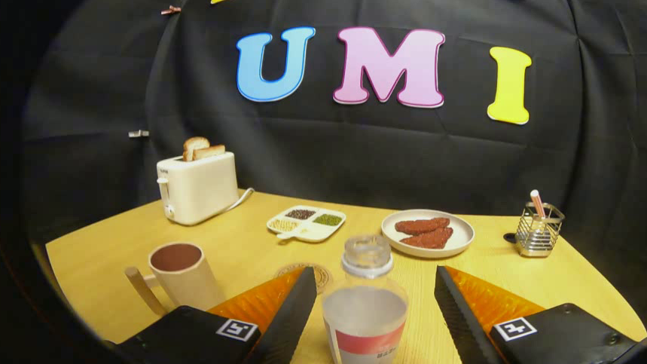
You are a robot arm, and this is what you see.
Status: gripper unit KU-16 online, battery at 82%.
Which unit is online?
KU-16

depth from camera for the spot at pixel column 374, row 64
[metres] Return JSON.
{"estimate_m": 0.665}

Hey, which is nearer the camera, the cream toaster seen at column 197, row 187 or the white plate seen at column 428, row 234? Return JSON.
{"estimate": "white plate"}

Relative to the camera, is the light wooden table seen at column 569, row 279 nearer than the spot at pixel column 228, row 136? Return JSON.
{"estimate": true}

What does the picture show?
A gripper reaches toward a bottle on a wooden table set with breakfast items, in front of a black cloth with colourful letters.

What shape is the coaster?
The coaster is round.

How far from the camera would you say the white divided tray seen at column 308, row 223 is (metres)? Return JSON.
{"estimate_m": 0.544}

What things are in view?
Toaster, mug, divided tray, bottle, plate of food, wire basket, coaster, letters

